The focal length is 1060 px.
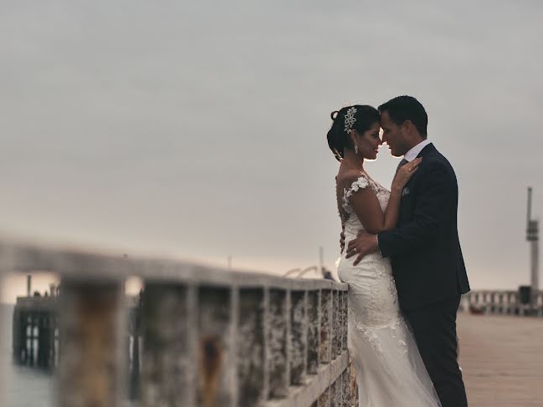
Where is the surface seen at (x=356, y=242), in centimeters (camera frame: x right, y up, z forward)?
(44, -20, 550)

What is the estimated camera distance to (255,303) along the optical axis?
269 cm

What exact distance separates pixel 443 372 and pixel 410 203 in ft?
2.83

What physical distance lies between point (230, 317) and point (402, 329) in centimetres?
326

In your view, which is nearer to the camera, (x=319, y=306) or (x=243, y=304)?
(x=243, y=304)

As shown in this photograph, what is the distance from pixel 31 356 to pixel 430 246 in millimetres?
71134

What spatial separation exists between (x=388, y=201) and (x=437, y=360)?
0.85m

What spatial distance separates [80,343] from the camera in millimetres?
1408

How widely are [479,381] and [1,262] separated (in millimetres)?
11556

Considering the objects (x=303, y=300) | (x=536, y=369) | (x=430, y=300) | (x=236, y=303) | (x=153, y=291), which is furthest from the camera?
(x=536, y=369)

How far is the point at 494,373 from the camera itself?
13.4 m

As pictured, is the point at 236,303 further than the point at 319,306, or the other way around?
the point at 319,306

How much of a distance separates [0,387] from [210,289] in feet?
3.52

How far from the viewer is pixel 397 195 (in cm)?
544

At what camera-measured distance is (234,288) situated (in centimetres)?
231

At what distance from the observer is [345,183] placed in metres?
5.47

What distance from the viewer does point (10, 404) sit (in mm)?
1163

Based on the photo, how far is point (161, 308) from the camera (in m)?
1.78

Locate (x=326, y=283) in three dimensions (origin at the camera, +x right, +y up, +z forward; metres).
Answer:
(0.23, -0.34, 4.50)

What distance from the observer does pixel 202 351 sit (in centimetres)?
210

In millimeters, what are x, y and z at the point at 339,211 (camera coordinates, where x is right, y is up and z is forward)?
(365, -41, 5701)

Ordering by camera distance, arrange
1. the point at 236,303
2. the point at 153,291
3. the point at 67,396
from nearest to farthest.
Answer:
1. the point at 67,396
2. the point at 153,291
3. the point at 236,303

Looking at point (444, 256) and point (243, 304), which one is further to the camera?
point (444, 256)
